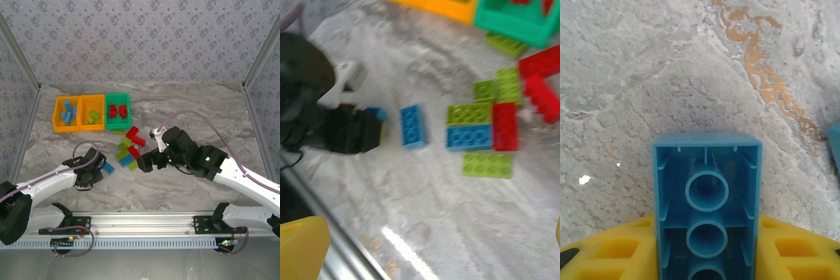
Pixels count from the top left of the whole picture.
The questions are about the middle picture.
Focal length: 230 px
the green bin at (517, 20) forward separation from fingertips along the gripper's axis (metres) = 0.302
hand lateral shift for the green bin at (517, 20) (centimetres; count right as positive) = +11.1
